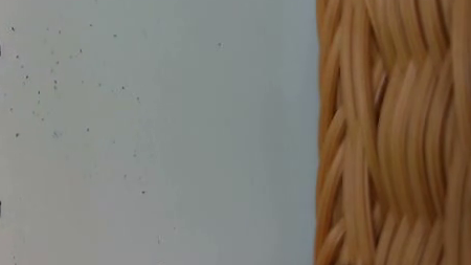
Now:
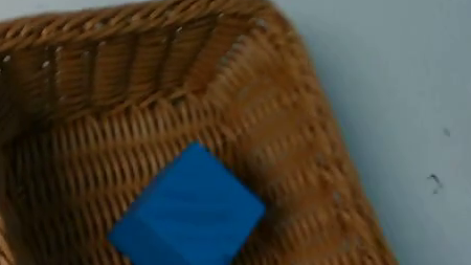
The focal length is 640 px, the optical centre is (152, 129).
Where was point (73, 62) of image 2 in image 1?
out of view
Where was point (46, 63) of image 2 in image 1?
out of view
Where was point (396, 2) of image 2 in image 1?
out of view
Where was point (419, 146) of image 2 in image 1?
out of view
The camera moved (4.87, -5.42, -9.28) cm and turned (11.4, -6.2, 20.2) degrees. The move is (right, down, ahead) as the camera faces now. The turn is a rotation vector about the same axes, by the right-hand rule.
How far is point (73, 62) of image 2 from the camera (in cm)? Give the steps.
Same point in image 1: out of view, so can't triangulate
Depth ≈ 33.6 cm
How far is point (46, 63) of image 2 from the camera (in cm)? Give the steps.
Same point in image 1: out of view, so can't triangulate
Depth ≈ 32.7 cm
